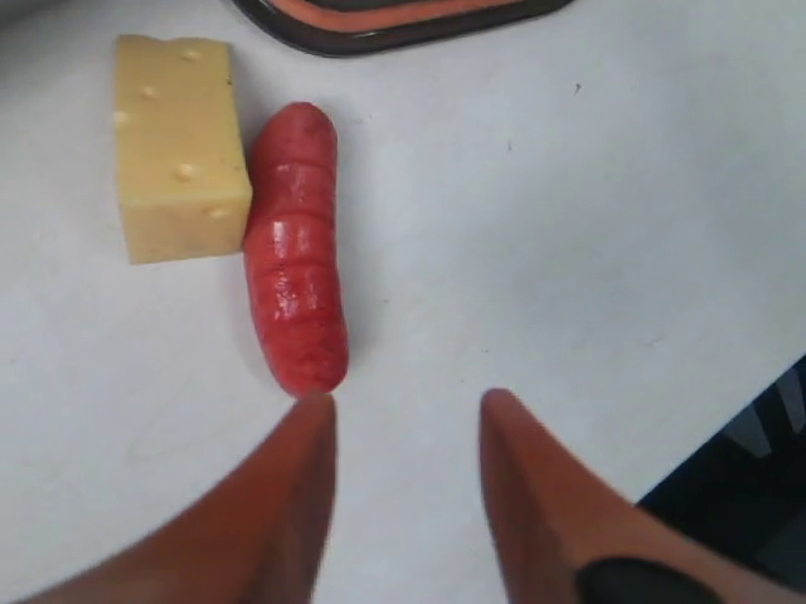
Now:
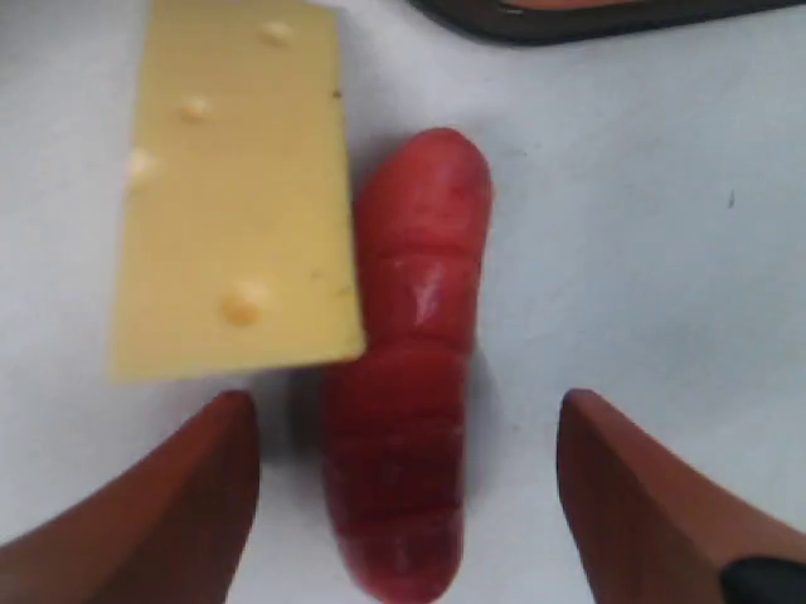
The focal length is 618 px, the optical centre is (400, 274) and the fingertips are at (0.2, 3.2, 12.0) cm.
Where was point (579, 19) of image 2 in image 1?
[378, 37]
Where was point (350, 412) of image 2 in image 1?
[260, 261]
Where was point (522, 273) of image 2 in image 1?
[374, 199]
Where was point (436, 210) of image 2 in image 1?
[296, 141]
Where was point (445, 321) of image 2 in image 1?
[309, 202]
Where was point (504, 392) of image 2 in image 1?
[374, 277]
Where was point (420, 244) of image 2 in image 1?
[288, 159]
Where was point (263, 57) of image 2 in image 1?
[183, 62]
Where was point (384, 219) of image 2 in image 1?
[266, 149]
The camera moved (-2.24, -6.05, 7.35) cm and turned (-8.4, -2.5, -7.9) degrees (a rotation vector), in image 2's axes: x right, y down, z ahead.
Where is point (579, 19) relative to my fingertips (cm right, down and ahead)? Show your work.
In image 1: (378, 37)
Lens distortion: small
Corrected for the turn = (378, 37) rotated by (8.4, 2.5, 7.9) degrees = (446, -73)
Disparity in x = 446 - 579 = -133 px
Pixels from centre = 446 - 400 = 46 px
Depth = (focal length * move right - pixels from centre * move ahead) / disparity = (618 * (-2.24) - 46 * 7.35) / (-133) = (-1384.32 - 338.1) / (-133) = -1722.42 / (-133) = 13.0 cm
Right of the camera = (x - centre x) * depth / focal length = (579 - 400) * 13.0 / 618 = 3.8 cm
Down from the camera = (y - centre y) * depth / focal length = (19 - 274) * 13.0 / 618 = -5.4 cm
From the fingertips = (right, down, depth) - fingertips = (3.8, -5.4, 13.0) - (0.2, 3.2, 12.0) = (3.6, -8.6, 1.0) cm
Between the fingers? no
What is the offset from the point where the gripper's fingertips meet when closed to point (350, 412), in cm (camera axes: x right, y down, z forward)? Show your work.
In image 1: (260, 261)
Lens distortion: small
Corrected for the turn = (260, 261) rotated by (8.4, 2.5, 7.9) degrees = (295, 153)
Disparity in y = 153 - 412 = -259 px
Pixels from centre = 153 - 274 = -121 px
Depth = (focal length * move down - pixels from centre * move ahead) / disparity = (618 * (-6.05) - (-121) * 7.35) / (-259) = (-3738.9 - (-889.35)) / (-259) = -2849.55 / (-259) = 11.0 cm
Right of the camera = (x - centre x) * depth / focal length = (350 - 400) * 11.0 / 618 = -0.9 cm
Down from the camera = (y - centre y) * depth / focal length = (412 - 274) * 11.0 / 618 = 2.5 cm
From the fingertips = (right, down, depth) - fingertips = (-0.9, 2.5, 11.0) - (0.2, 3.2, 12.0) = (-1.1, -0.7, -1.0) cm
Between the fingers? maybe
